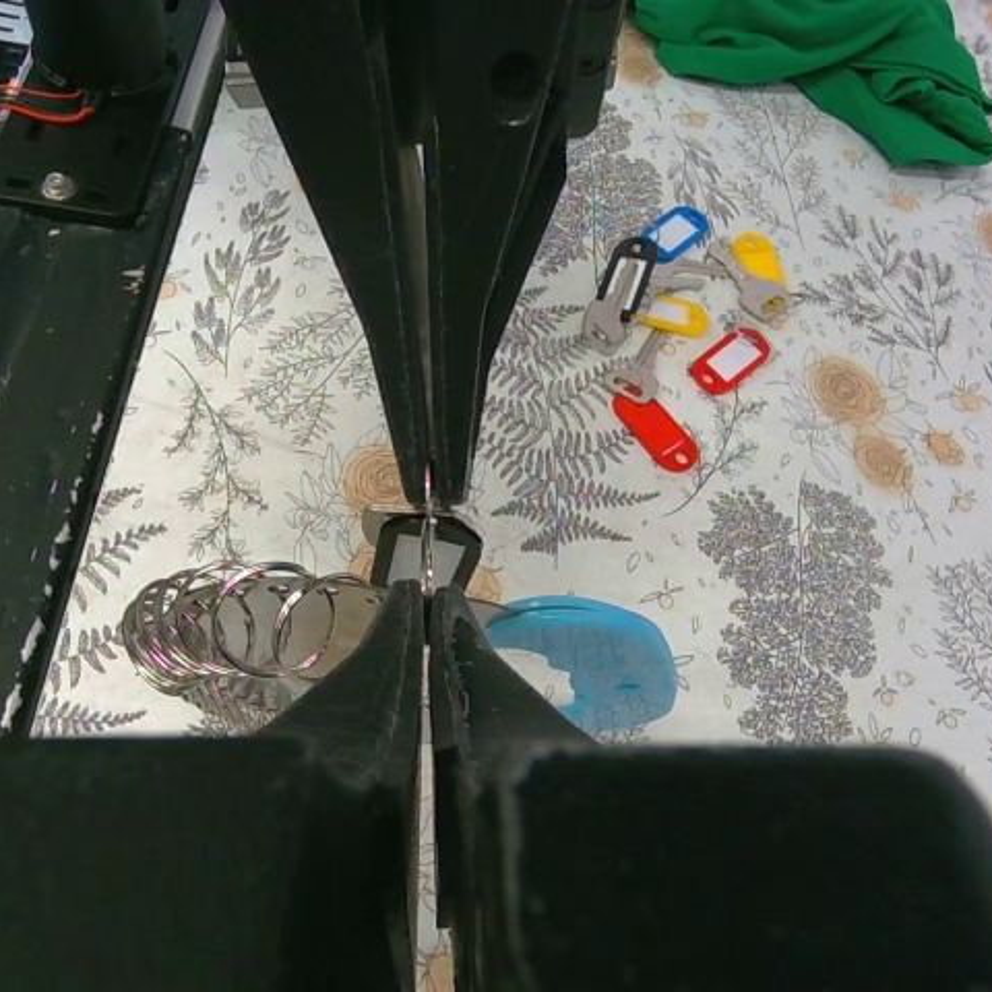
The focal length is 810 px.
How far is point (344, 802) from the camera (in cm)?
4.2
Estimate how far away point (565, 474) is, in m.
0.355
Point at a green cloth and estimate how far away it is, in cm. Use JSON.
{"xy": [883, 63], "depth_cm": 47.8}
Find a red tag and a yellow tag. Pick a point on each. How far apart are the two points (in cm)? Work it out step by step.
Red tag: at (647, 422), depth ≈ 37.1 cm
Yellow tag: at (753, 249), depth ≈ 43.1 cm
Offset across the image ≈ 12.4 cm
Depth offset = 43.1 - 37.1 = 6.0 cm
Total distance = √(offset across the image² + depth offset²) = √(12.4² + 6.0²) = 13.8 cm
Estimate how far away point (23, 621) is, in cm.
29.2
